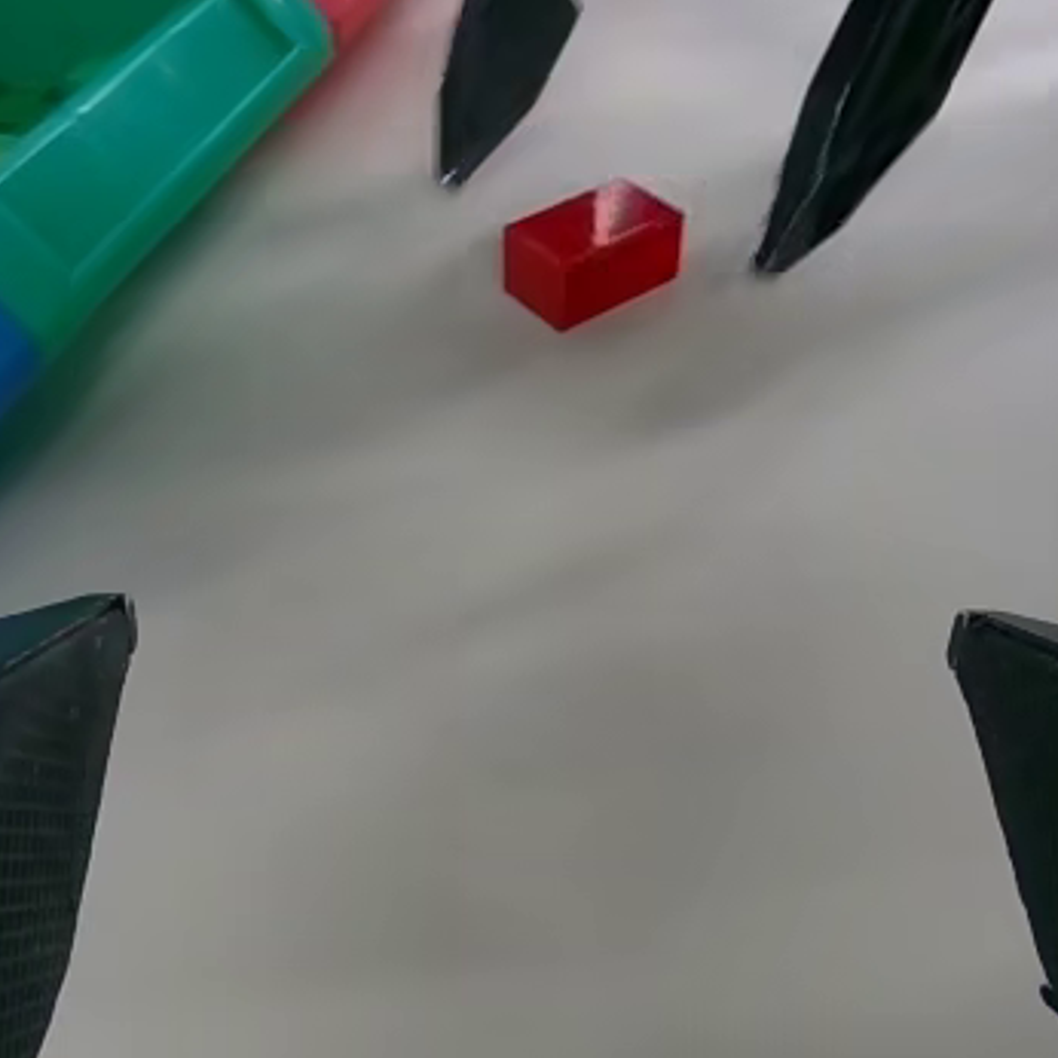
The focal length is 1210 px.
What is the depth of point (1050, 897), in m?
0.086
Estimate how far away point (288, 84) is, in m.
0.246
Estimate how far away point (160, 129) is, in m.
0.220
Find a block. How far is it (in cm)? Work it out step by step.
Position in the image: (591, 249)
Endpoints: (505, 290), (683, 216)
Apparent span = √((683 - 505)² + (290 - 216)²) = 193 px
Physical span ≈ 3.8 cm
Distance = focal length × physical span / apparent span = 1210 × 3.8 / 193 = 23.8 cm
